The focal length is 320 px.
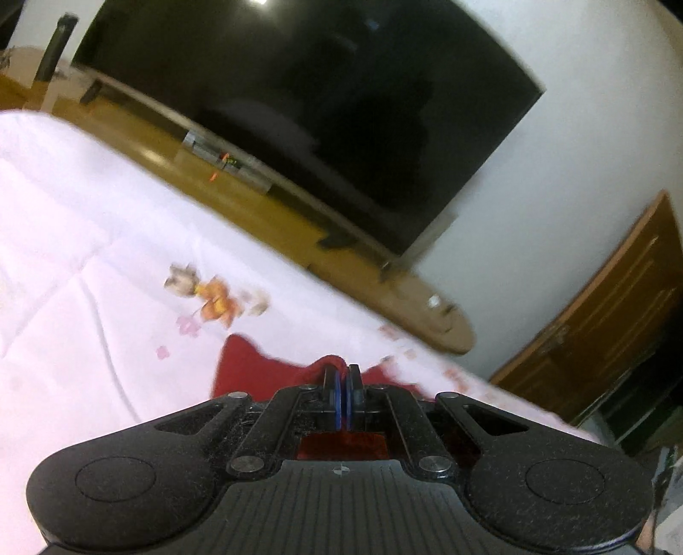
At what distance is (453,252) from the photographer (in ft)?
3.921

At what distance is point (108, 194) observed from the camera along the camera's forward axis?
9.44 inches

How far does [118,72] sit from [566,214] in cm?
168.0

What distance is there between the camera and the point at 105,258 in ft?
0.637

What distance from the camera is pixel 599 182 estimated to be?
1.011 m

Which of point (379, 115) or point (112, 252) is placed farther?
point (379, 115)

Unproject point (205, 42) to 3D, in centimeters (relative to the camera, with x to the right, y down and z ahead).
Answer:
(-33.5, -62.6, 54.5)

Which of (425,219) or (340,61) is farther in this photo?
(425,219)

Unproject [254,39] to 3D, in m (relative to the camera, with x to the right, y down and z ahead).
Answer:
(-0.211, -0.615, 0.558)

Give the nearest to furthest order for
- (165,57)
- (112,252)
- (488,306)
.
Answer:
(112,252) → (165,57) → (488,306)

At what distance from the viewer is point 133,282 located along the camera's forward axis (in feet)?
0.662

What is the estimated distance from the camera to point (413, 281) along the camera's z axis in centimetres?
109.8

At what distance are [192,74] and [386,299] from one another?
77.0cm

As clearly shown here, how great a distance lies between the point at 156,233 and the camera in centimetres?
25.8

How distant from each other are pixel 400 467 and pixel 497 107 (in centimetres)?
89.4

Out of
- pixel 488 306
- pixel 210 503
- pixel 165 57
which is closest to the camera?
pixel 210 503

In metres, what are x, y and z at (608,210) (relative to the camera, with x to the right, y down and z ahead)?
(1.242, -0.407, 1.078)

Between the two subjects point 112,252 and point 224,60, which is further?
point 224,60

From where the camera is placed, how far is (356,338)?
14.94 inches

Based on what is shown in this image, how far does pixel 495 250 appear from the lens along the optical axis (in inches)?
47.10

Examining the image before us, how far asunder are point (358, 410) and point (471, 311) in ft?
4.480

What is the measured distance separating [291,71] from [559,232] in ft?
3.980

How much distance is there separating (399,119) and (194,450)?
2.636 ft
